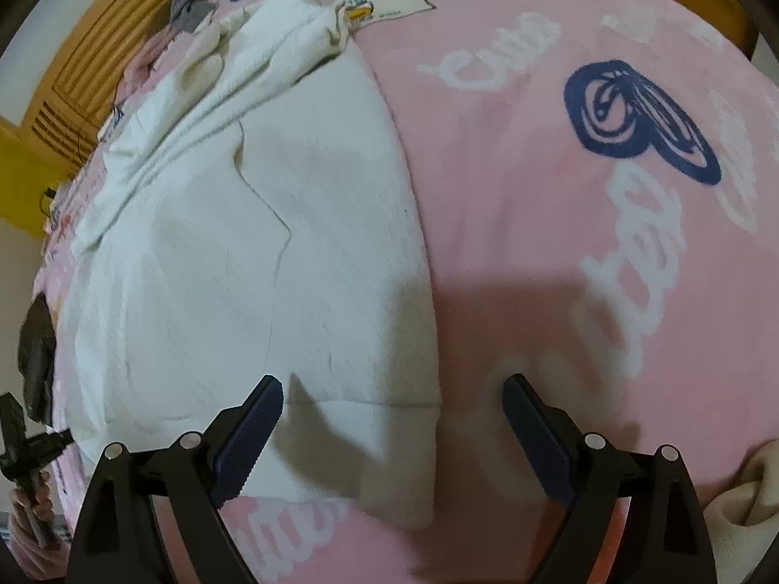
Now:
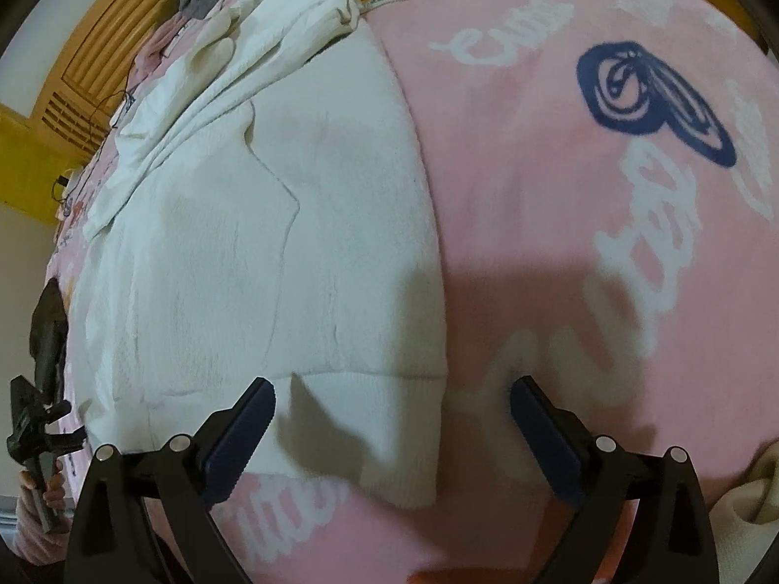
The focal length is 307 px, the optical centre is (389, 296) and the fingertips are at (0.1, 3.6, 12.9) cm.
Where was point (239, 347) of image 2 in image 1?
[234, 373]
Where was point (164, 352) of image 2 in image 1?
[156, 376]
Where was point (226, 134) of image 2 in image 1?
[215, 155]
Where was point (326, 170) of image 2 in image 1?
[316, 198]
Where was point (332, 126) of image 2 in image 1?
[322, 152]
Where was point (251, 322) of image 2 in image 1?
[245, 349]
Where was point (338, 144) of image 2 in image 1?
[329, 171]
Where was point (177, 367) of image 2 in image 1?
[170, 391]
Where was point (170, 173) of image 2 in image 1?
[160, 192]
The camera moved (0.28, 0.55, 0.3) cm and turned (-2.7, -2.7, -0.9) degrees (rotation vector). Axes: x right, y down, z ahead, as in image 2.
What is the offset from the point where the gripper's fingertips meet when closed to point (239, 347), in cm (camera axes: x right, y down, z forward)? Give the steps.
Same point in image 1: (234, 373)
Lens distortion: too large to triangulate
Depth by eye ≈ 13.8 cm
Right of the camera ≈ -7.4 cm
Down from the camera ≈ 2.5 cm
From the fingertips = (right, down, depth) − fingertips = (-7.4, 2.5, 13.8) − (0.1, 3.6, 12.9) = (-7.5, -1.1, 0.9) cm
Between the fingers? no
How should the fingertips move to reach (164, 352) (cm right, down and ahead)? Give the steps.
Same point in image 1: (156, 376)
Lens distortion: too large to triangulate
Depth by eye ≈ 16.2 cm
Right of the camera ≈ -15.0 cm
Down from the camera ≈ 3.8 cm
From the fingertips = (right, down, depth) − fingertips = (-15.0, 3.8, 16.2) − (0.1, 3.6, 12.9) = (-15.1, 0.2, 3.3) cm
Between the fingers? no
